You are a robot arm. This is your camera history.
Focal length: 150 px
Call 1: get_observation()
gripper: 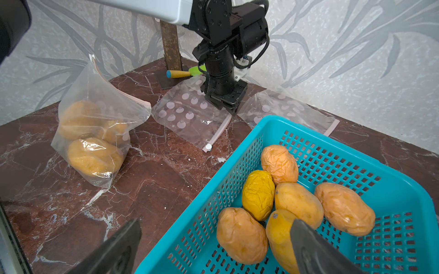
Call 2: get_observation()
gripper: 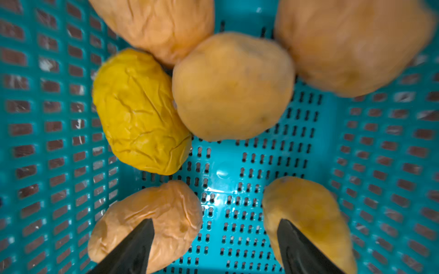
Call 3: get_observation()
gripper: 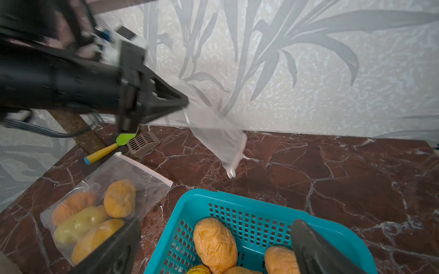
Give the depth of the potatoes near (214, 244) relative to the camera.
about 24.6 cm
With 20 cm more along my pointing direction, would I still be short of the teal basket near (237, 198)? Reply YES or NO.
NO
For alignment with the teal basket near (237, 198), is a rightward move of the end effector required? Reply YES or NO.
YES
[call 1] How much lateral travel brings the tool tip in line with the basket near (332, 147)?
21.6 cm right
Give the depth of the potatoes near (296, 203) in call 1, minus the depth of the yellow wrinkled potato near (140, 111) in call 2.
15.9 cm
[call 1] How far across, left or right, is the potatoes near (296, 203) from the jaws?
13.5 cm right
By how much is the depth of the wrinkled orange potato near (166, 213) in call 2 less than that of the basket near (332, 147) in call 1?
16.6 cm
